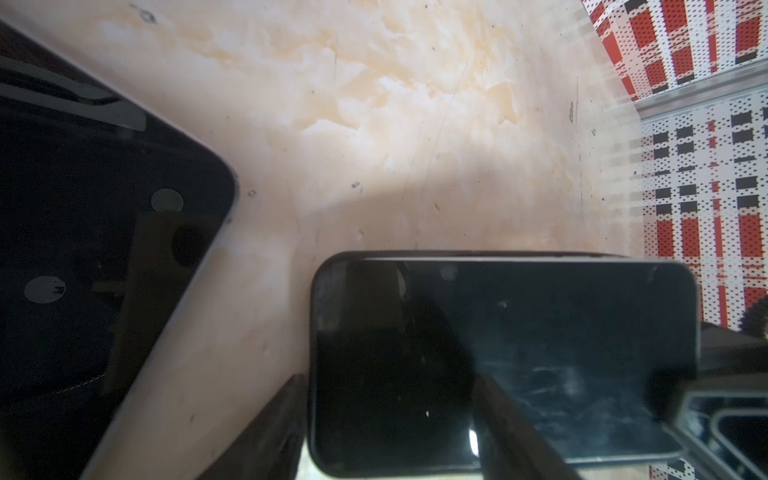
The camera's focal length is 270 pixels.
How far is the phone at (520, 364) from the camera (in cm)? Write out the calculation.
Actual span: about 14.7 cm
Opposite edges: (311, 364), (696, 364)
Span in the image = 696 - 311 = 385 px
Depth = focal length * actual span / span in the image = 270 * 14.7 / 385 = 10.3 cm
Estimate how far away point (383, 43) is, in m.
0.129
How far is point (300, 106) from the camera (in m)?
0.102
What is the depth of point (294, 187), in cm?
10.0
